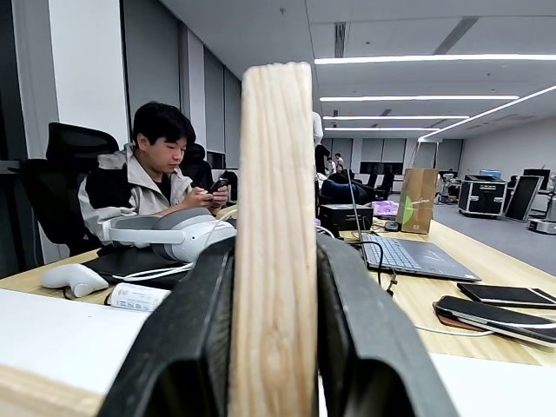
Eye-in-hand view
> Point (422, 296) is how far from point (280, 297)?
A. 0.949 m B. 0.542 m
B.
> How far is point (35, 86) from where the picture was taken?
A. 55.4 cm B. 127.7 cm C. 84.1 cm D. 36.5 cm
B.
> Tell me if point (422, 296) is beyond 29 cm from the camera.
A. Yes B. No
A.
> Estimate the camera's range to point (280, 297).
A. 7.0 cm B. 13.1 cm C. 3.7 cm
A.
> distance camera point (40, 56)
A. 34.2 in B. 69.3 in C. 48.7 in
C.
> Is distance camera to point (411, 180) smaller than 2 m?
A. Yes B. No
A.
